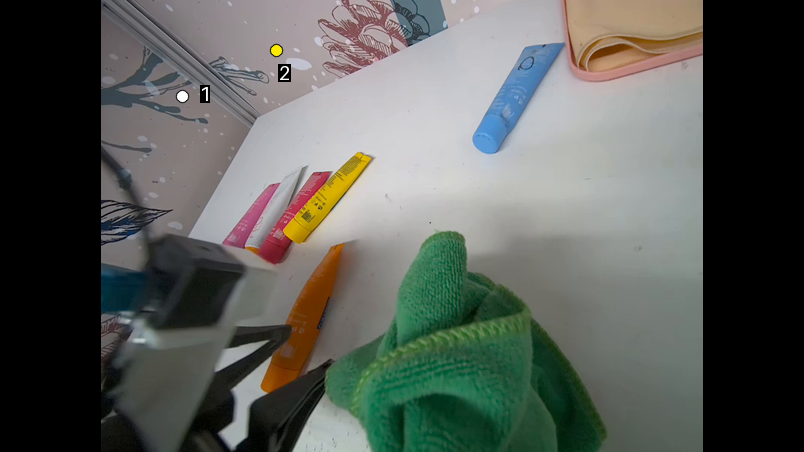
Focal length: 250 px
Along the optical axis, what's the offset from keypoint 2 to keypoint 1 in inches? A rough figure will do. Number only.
4
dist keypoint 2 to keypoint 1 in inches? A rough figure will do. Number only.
11
